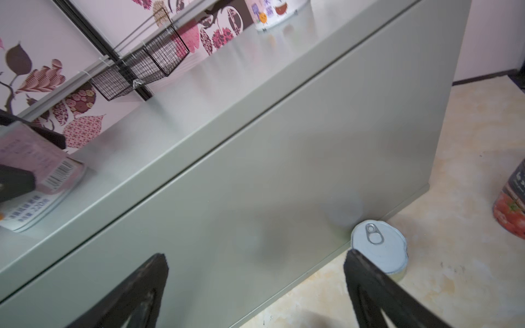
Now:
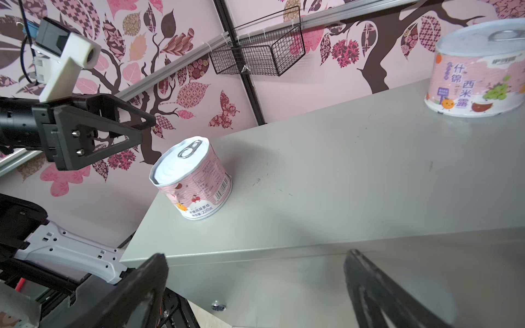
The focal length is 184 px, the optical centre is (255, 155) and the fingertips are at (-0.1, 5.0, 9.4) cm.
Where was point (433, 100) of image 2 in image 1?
[256, 21]
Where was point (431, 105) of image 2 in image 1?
[257, 26]
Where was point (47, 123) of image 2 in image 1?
out of view
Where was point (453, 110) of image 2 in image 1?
[268, 21]
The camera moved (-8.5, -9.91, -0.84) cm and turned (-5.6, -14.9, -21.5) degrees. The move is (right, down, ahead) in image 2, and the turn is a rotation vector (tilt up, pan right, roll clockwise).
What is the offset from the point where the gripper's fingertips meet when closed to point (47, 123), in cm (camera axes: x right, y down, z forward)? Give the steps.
In image 1: out of view, so can't triangulate
Depth by eye ≈ 20.5 cm
Right of the camera ≈ -23.1 cm
Down from the camera ≈ -3.3 cm
Offset = (right, down, depth) − fingertips = (-23.1, -3.3, 20.5) − (-0.1, 5.0, 9.4) = (-23.0, -8.3, 11.1) cm
Between the fingers? no
